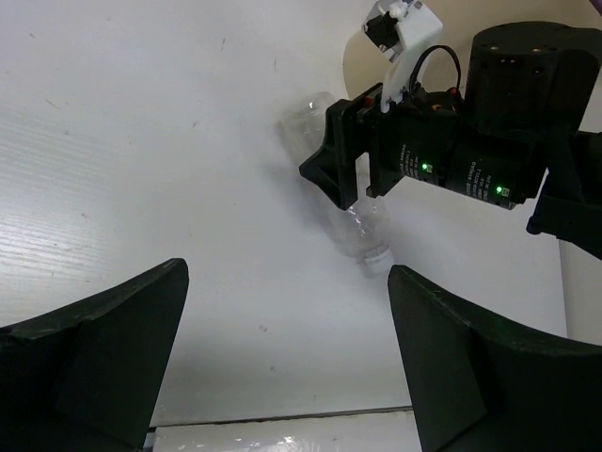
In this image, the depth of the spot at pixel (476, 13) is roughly 345 mm.
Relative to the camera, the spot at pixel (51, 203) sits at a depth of 281 mm.
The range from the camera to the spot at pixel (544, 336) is 78 mm.
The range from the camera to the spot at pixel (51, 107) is 292 mm.
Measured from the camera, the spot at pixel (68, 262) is 282 mm away.
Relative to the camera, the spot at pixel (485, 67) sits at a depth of 213 mm.
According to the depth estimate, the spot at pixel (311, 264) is 410 mm from the camera.
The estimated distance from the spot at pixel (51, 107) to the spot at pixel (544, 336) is 351 mm.
